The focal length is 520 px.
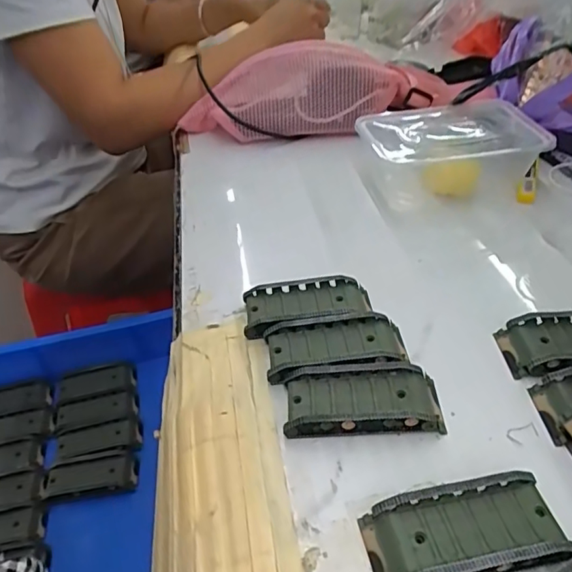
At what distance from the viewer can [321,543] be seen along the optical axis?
274 mm

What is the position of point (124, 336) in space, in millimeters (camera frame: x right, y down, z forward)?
(-209, 65, 670)

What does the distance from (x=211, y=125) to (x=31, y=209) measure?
31.9 cm

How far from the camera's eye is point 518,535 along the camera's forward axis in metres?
0.262

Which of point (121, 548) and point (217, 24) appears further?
point (217, 24)

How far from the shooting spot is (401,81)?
2.052 ft

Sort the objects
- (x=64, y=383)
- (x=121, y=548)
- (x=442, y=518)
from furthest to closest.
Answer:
(x=64, y=383)
(x=121, y=548)
(x=442, y=518)

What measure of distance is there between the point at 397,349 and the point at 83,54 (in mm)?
490

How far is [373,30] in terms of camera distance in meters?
0.924

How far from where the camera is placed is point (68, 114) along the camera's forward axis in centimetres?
69.1

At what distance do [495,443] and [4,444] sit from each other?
1.804ft

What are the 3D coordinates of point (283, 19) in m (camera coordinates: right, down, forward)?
(-0.004, -0.383, 0.745)

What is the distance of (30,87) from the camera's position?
2.103 ft

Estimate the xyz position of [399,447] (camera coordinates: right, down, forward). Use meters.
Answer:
(0.068, 0.097, 0.313)

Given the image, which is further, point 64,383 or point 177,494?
point 64,383

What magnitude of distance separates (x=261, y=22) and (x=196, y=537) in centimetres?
69.0

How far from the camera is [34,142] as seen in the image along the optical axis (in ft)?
2.496

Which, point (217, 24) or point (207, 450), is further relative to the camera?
point (217, 24)

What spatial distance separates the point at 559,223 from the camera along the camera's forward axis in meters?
0.465

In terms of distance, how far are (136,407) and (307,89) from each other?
0.448m

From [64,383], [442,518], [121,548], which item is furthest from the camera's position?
[64,383]

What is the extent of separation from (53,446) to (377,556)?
472mm

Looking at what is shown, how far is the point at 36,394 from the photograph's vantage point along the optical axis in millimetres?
663
